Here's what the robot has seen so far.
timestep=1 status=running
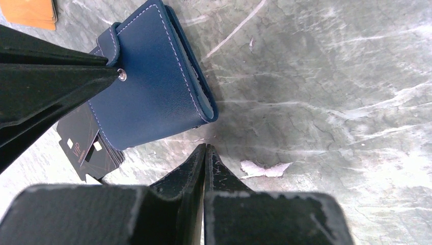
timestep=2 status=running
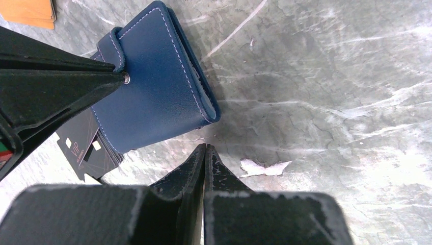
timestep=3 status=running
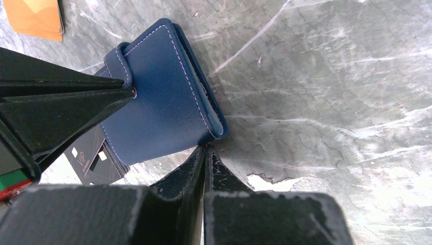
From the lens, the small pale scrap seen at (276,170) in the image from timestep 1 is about 13.6 cm away.
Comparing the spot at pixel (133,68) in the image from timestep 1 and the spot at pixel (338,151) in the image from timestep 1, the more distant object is the spot at pixel (133,68) in the image from timestep 1.
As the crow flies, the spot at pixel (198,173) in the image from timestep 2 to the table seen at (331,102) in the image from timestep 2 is 7.4 cm.
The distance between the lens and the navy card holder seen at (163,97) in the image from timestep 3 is 13.8 cm.
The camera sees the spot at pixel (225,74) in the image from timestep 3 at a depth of 12.8 cm.
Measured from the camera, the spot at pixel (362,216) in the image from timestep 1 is 12.0 cm away.
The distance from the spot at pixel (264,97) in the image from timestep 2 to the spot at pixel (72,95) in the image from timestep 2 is 9.6 cm.
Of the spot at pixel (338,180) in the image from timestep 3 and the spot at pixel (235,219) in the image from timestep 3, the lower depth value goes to the spot at pixel (235,219) in the image from timestep 3.
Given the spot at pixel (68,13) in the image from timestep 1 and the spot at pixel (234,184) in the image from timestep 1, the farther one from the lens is the spot at pixel (68,13) in the image from timestep 1.
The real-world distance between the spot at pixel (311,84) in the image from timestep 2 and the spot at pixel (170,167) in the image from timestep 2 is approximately 12.7 cm.
